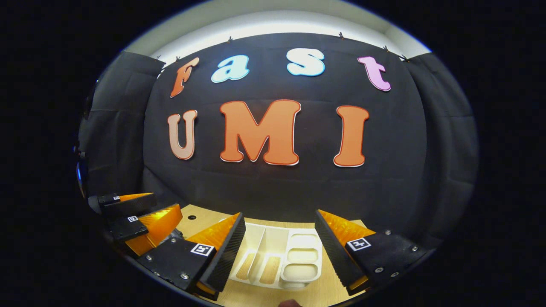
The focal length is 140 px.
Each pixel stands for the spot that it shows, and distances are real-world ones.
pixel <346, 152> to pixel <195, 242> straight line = 592 mm.
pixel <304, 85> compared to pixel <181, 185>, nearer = Pixel <304, 85>.
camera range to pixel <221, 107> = 575 mm.
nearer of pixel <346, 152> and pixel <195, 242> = Pixel <195, 242>.
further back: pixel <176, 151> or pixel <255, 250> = Pixel <176, 151>.
